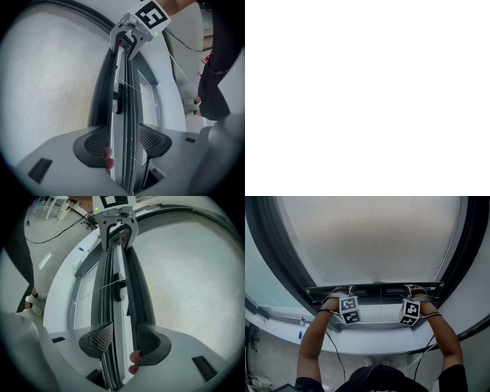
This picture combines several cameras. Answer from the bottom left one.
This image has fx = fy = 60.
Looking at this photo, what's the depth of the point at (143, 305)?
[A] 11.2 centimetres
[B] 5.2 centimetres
[A] 11.2 centimetres

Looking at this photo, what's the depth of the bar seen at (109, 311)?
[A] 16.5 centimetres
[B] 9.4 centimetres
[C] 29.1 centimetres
[A] 16.5 centimetres

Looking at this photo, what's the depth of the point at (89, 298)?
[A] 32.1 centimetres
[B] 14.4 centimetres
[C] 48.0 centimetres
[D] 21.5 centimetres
[C] 48.0 centimetres

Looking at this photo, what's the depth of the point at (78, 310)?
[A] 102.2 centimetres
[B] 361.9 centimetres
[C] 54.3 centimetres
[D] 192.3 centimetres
[C] 54.3 centimetres

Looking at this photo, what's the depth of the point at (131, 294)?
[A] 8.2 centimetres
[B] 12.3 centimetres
[B] 12.3 centimetres

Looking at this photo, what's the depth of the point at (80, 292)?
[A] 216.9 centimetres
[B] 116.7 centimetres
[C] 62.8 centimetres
[C] 62.8 centimetres

